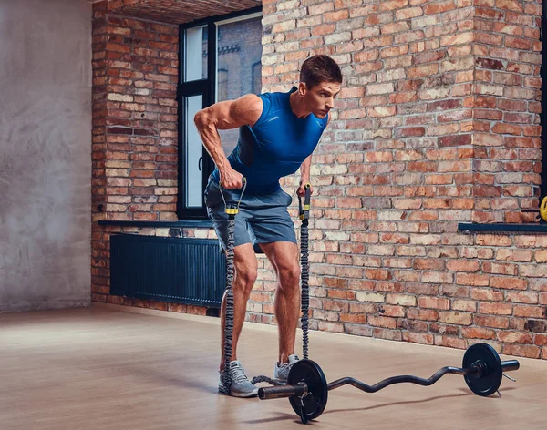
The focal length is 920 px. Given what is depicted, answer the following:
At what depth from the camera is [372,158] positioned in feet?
18.3

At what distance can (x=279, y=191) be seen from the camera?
4.32 m

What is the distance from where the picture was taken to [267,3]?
247 inches

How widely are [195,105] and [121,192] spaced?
98 centimetres

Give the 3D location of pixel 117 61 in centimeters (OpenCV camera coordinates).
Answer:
(-130, -128, 765)

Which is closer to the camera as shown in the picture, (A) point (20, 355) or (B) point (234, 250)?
(B) point (234, 250)

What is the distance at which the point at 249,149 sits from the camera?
13.2 feet

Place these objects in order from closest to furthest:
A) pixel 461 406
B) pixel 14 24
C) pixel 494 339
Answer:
pixel 461 406
pixel 494 339
pixel 14 24

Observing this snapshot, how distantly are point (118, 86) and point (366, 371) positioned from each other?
13.0 ft

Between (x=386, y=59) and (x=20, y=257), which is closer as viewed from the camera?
(x=386, y=59)

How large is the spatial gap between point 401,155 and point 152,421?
8.34 ft

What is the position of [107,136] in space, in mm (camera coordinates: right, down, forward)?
(-1368, -648, 7574)

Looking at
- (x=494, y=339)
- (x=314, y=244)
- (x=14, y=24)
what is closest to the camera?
(x=494, y=339)

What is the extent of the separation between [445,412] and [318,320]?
7.31 feet

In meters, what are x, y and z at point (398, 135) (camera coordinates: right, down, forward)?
(0.74, -0.47, 5.42)

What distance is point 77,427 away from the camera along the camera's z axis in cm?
336

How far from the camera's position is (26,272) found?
731cm

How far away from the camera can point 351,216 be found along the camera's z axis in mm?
5688

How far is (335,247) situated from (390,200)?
1.72 feet

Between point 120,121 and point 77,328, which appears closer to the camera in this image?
point 77,328

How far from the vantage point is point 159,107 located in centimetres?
788

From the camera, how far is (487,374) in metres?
4.00

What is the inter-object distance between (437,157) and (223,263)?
201cm
